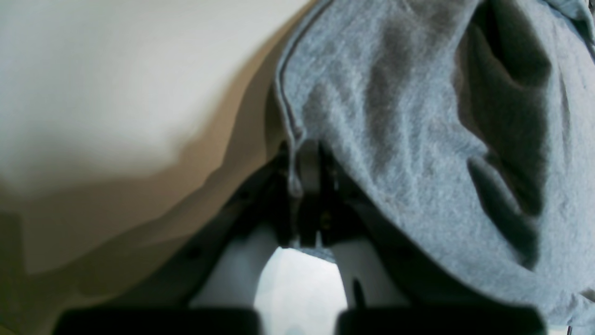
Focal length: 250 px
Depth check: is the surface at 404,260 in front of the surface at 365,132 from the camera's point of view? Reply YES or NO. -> YES.
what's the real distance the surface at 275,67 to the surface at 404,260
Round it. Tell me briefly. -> roughly 4 inches
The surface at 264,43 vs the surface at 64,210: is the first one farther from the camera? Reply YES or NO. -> YES.
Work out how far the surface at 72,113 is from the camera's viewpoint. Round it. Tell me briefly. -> 3 inches.
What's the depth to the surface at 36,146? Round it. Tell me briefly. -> Estimated at 3 inches.
